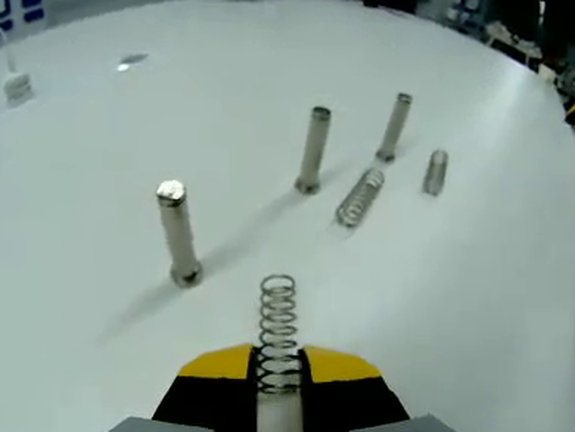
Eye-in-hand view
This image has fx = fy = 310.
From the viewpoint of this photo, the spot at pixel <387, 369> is 13.1 centimetres away.
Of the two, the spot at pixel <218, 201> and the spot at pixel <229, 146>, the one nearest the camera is the spot at pixel <218, 201>.
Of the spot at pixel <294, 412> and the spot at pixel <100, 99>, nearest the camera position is the spot at pixel <294, 412>.
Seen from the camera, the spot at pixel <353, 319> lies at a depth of 14.9 centimetres.
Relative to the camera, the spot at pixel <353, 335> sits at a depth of 14.3 centimetres.
